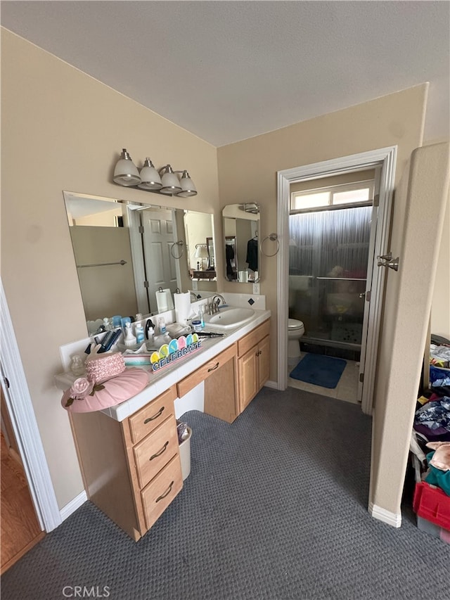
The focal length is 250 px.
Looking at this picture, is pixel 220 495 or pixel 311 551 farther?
pixel 220 495

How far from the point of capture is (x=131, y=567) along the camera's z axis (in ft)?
3.88

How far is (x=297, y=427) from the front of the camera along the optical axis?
2047mm

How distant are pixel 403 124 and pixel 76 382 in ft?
8.07

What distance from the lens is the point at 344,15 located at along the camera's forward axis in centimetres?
107

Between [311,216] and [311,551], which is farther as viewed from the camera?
[311,216]

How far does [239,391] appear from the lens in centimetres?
206

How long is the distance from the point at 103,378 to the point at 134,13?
157cm

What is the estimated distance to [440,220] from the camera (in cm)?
96

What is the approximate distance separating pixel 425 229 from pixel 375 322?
119 cm

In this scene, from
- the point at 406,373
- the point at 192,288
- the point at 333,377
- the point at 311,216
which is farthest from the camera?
the point at 311,216

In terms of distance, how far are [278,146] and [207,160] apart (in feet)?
2.14

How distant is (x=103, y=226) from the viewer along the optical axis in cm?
151

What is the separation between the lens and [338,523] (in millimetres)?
1333

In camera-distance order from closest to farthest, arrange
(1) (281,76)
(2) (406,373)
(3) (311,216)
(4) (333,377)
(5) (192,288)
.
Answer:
1. (2) (406,373)
2. (1) (281,76)
3. (5) (192,288)
4. (4) (333,377)
5. (3) (311,216)

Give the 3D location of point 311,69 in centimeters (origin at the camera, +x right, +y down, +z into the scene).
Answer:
(49, -132, 140)

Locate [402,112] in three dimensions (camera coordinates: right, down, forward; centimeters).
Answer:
(118, -124, 163)

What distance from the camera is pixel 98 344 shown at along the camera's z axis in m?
1.48

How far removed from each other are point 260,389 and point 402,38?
261cm

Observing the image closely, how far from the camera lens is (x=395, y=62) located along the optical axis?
53.9 inches

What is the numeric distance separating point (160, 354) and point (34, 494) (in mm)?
1000

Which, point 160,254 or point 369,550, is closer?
point 369,550

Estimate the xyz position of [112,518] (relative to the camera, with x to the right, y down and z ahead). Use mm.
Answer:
(-629, 1222, 1377)
